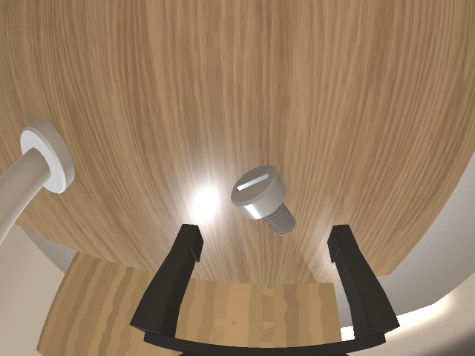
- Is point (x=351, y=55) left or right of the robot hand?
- right
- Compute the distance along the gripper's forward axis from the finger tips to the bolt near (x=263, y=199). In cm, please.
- about 1.5 cm
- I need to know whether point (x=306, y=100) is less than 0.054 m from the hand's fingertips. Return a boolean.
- false
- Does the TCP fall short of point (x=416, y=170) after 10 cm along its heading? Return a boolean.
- false
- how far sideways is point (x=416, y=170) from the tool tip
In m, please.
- 0.138 m to the right
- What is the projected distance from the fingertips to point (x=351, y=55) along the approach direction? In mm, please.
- about 52 mm
